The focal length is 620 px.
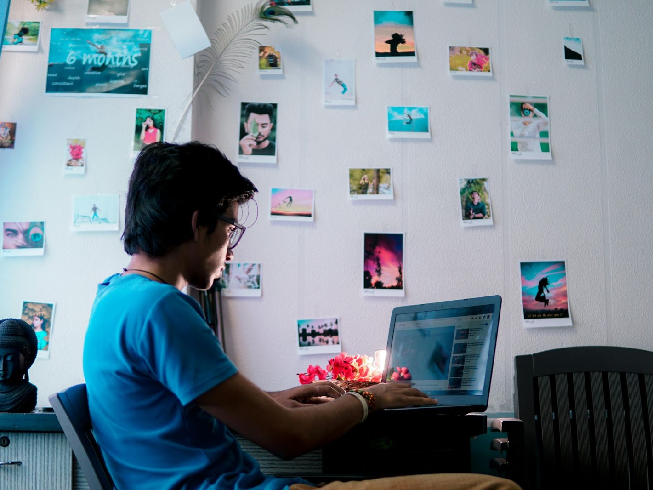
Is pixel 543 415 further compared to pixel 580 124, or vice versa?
pixel 580 124

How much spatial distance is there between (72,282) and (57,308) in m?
0.11

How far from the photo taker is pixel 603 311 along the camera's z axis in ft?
7.84

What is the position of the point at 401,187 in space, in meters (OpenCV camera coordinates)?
(0.30, -0.23, 2.45)

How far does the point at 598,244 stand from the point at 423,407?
4.45 feet

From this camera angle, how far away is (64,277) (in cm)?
228

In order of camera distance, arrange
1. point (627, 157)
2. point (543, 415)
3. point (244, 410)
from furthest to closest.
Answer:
1. point (627, 157)
2. point (543, 415)
3. point (244, 410)

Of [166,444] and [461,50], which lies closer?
[166,444]

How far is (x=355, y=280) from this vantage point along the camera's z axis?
2.40 metres

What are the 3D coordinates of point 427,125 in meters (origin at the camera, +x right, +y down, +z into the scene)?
(0.40, -0.48, 2.47)

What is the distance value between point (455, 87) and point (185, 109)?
1074mm

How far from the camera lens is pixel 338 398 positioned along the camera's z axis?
1238mm

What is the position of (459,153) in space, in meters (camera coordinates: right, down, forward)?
(0.53, -0.37, 2.47)

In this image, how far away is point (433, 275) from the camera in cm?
240

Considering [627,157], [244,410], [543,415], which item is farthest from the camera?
[627,157]

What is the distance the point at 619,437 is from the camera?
2.08m

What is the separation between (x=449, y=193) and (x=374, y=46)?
26.5 inches

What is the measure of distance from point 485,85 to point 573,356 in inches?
43.8

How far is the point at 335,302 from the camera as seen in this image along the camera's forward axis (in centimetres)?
239

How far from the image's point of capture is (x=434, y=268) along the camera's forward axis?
240 centimetres

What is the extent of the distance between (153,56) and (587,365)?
77.1 inches

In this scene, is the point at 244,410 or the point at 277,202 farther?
the point at 277,202

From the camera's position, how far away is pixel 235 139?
2464 mm
